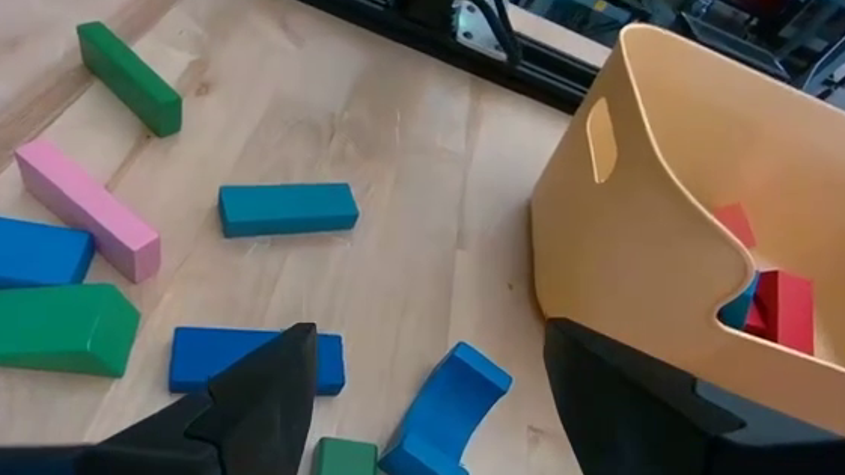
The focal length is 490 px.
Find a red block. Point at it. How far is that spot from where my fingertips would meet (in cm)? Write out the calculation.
Where the fingertips would meet: at (427, 338), depth: about 10.9 cm
Red block: at (783, 294), depth: about 29.7 cm
Ahead = object depth - fingertip depth = 29.7 - 10.9 = 18.8 cm
Right of the fingertips: about 23.7 cm
Down from the fingertips: about 0.6 cm
Total distance = sqrt(ahead^2 + right^2 + down^2) = sqrt(18.8^2 + 23.7^2 + 0.6^2) = 30.3 cm
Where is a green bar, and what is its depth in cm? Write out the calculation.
Location: (110, 59)
Edge pixels: (79, 26), (180, 127)
Apparent size = sqrt((180 - 79)^2 + (127 - 26)^2) = 143 px
Real size: about 7.9 cm
Distance = focal length * real size / apparent size = 490 * 7.9 / 143 = 27.1 cm
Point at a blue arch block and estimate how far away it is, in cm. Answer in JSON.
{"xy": [464, 385], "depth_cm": 21.9}
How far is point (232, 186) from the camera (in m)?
0.252
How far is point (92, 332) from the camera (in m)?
0.178
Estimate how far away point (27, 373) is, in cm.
18.4
